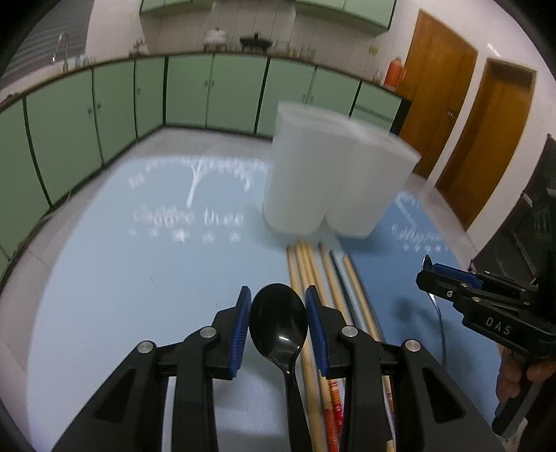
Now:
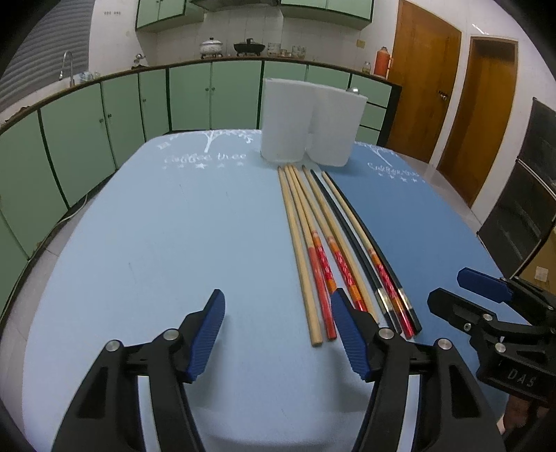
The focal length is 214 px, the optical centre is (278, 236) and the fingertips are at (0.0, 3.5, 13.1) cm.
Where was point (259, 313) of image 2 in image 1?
out of view
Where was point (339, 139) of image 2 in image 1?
[371, 207]
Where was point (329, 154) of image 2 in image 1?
[354, 223]
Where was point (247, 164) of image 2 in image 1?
[245, 239]
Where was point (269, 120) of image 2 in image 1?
[282, 173]
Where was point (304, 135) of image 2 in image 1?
[327, 198]
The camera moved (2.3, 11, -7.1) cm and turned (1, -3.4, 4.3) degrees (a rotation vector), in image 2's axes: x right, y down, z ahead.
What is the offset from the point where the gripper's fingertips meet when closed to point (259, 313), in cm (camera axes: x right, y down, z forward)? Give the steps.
In image 1: out of view, so can't triangulate
Depth by eye: about 13.6 cm
Right of the camera: about -1.3 cm
Down from the camera: about 5.1 cm
From the fingertips = (right, down, depth) - fingertips = (-1.3, 5.1, 13.6) - (0.0, 3.5, 13.1) = (-1.3, 1.6, 0.5) cm
Between the fingers? maybe
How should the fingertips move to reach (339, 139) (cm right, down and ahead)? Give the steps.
In image 1: (371, 207)
Lens distortion: too large to triangulate
Depth by eye: about 28.7 cm
Right of the camera: about 9.2 cm
Down from the camera: about -14.5 cm
From the fingertips = (right, down, depth) - fingertips = (9.2, -14.5, 28.7) - (0.0, 3.5, 13.1) = (9.2, -18.0, 15.6) cm
Between the fingers? no
